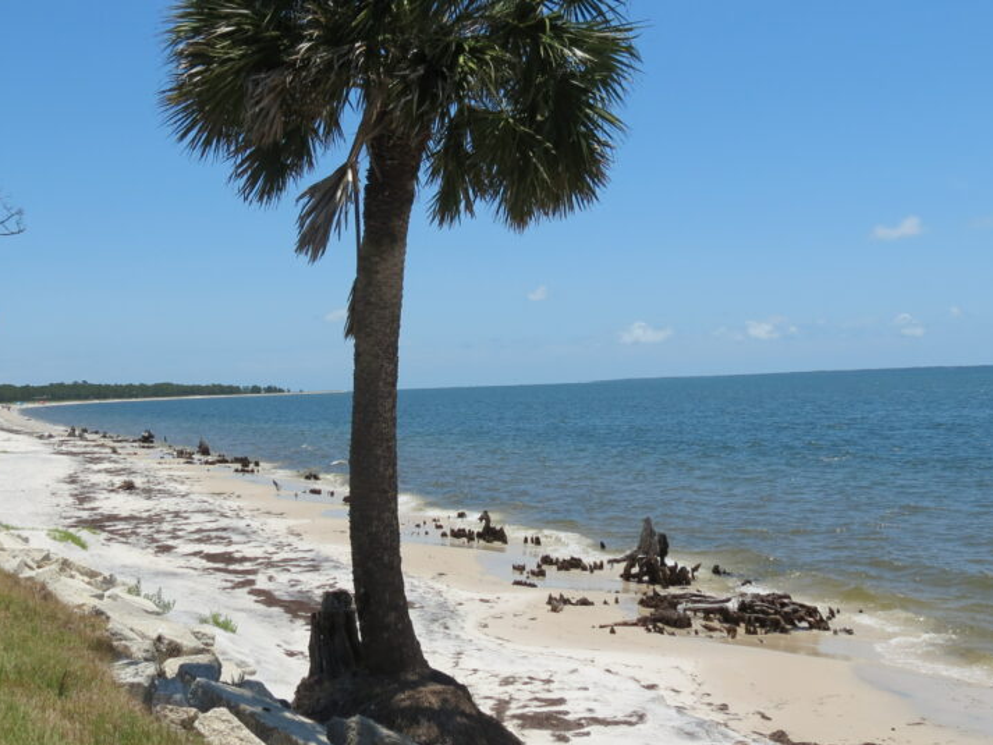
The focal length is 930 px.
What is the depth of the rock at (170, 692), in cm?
698.8
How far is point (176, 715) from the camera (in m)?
6.273
